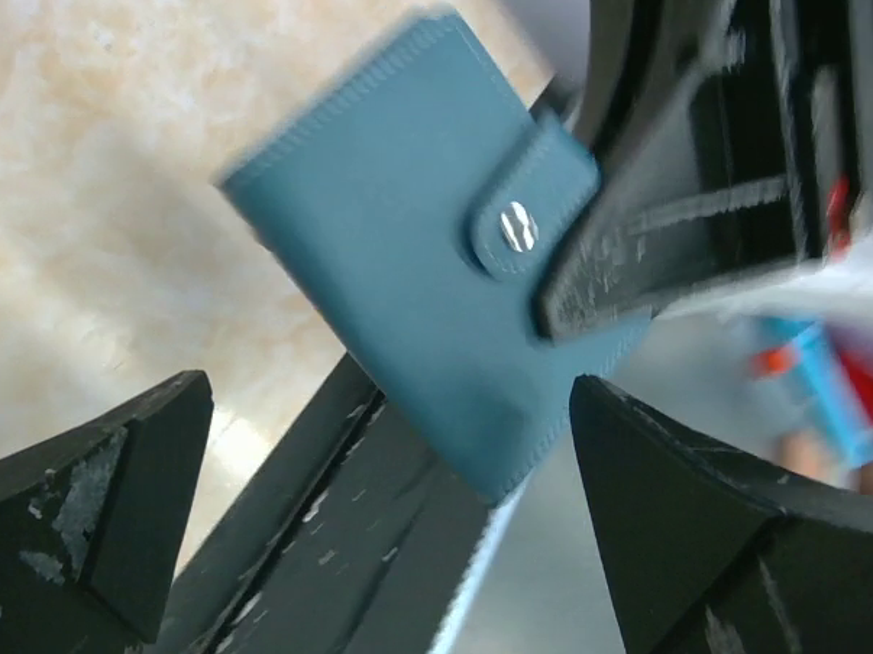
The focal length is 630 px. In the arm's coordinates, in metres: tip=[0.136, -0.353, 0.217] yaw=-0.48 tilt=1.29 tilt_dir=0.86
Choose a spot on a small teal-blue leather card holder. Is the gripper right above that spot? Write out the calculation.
Small teal-blue leather card holder: at (377, 193)
Where the gripper would land: (119, 460)
Offset right in the image: about -0.014 m (measured parallel to the ground, though from here the point appears right of the landing spot)
Offset up in the image: about 0.042 m
Image right, in the arm's axes = (cos(yaw), sin(yaw)) = (cos(-0.48), sin(-0.48)) = (0.887, -0.462)
Image up, in the arm's axes = (-sin(yaw), cos(yaw)) = (0.462, 0.887)
Move = offset right * image right + offset up * image up = -0.014 * (0.887, -0.462) + 0.042 * (0.462, 0.887) = (0.007, 0.044) m
New position = tip + move = (0.136, -0.353) + (0.007, 0.044) = (0.143, -0.309) m
Distance to move = sqrt(0.007^2 + 0.044^2) = 0.045 m
Lined up (within 0.02 m)? 0.045 >= 0.02, so no
